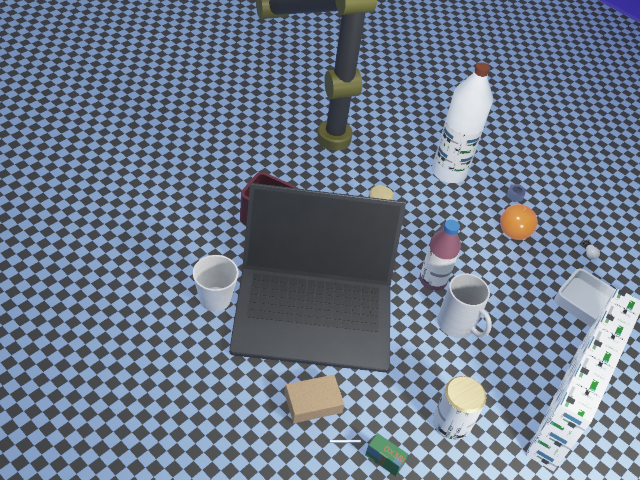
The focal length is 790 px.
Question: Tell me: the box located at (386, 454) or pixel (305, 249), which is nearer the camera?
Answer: box located at (386, 454)

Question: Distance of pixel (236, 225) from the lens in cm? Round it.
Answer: 174

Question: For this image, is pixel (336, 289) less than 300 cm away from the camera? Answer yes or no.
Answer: Yes

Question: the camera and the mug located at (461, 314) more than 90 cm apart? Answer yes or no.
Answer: Yes

